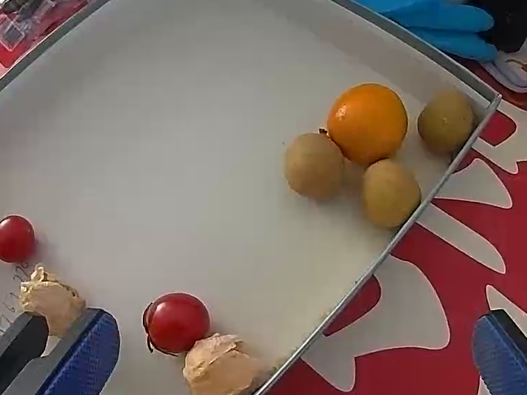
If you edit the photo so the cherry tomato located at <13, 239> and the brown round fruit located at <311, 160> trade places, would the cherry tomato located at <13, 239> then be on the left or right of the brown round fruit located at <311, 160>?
Right
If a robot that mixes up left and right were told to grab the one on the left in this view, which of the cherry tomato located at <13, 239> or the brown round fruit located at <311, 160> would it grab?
The brown round fruit
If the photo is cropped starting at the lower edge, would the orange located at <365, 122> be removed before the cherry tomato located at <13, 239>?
No
